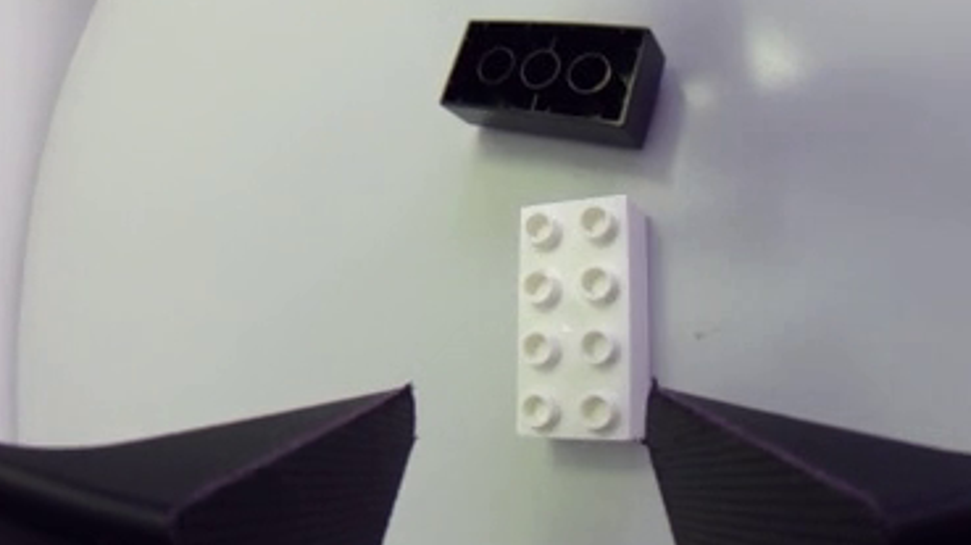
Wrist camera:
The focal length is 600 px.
- Could you tell me whether the white brick located at 580,317 would fit into a gap 9 cm wide?
- Yes
- What is the direct line distance between the black brick located at 553,80 and the white brick located at 580,317?
- The distance is about 6.9 cm.
- What's the depth of the white brick located at 580,317 in this frame?
- Depth: 16.5 cm.
- wondering how long the white brick located at 580,317 is
- around 6.7 cm
- distance from camera to the black brick located at 553,80?
- That's 17.1 cm.
